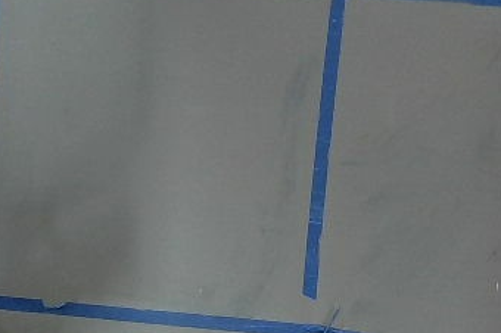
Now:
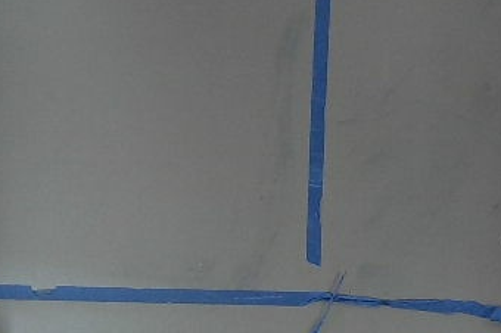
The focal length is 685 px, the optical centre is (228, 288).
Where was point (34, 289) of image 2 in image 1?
[45, 304]
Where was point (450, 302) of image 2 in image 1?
out of view
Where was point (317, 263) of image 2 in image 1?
[313, 296]
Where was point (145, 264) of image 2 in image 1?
[148, 287]
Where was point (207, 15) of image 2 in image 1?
[221, 56]
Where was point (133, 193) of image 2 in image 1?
[142, 219]
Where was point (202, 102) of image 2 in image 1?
[212, 137]
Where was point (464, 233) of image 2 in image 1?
[461, 277]
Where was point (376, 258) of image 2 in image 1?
[371, 296]
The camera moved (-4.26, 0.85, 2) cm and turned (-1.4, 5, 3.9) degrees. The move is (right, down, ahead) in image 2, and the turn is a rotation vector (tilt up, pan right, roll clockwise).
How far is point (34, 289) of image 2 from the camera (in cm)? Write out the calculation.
Same point in image 1: (45, 304)
Lens distortion: small
Without the rotation = (45, 304) rotated by (1.4, -5, -3.9) degrees = (-20, 302)
Disparity in x = -20 - 34 = -54 px
Pixels from centre = -20 - 228 = -248 px
Depth = (focal length * move right - pixels from centre * move ahead) / disparity = (685 * (-4.26) - (-248) * 2) / (-54) = (-2918.1 - (-496)) / (-54) = -2422.1 / (-54) = 44.9 cm
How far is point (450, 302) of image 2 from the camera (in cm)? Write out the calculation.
Same point in image 1: out of view, so can't triangulate
Depth by eye ~ 46.9 cm
